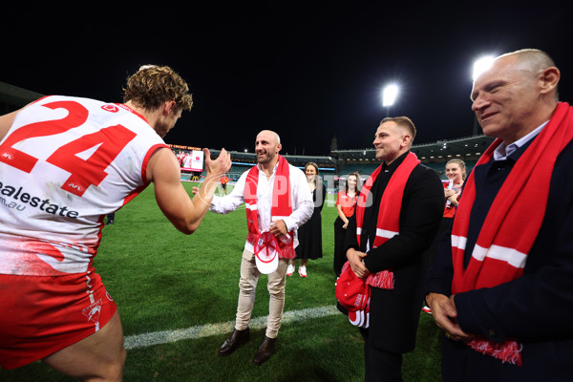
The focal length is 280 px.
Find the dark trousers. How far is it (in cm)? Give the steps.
Pixel: (339, 245)
Endpoints: (337, 276), (339, 217)
Span in the image = √((339 - 337)² + (276 - 217)²) = 59 px
Real span ≈ 73.3 cm
Distance = focal length · real span / span in the image = 280 · 73.3 / 59 = 347.9 cm
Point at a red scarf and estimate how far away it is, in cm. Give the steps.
Pixel: (385, 213)
Endpoints: (372, 286), (408, 153)
Span in the image = √((408 - 372)² + (286 - 153)²) = 138 px
Real span ≈ 78.0 cm
Distance = focal length · real span / span in the image = 280 · 78.0 / 138 = 158.3 cm
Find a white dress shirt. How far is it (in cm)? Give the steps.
Pixel: (266, 201)
Endpoints: (211, 201), (311, 200)
Span in the image = √((311 - 211)² + (201 - 200)²) = 100 px
Real span ≈ 81.1 cm
Distance = focal length · real span / span in the image = 280 · 81.1 / 100 = 227.1 cm
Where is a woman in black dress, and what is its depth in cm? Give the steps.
Pixel: (311, 224)
Endpoints: (303, 276), (317, 165)
Span in the image = √((317 - 303)² + (276 - 165)²) = 112 px
Real span ≈ 149.8 cm
Distance = focal length · real span / span in the image = 280 · 149.8 / 112 = 374.5 cm
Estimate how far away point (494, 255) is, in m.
1.047
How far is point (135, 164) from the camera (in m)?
1.155
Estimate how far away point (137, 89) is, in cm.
135.1
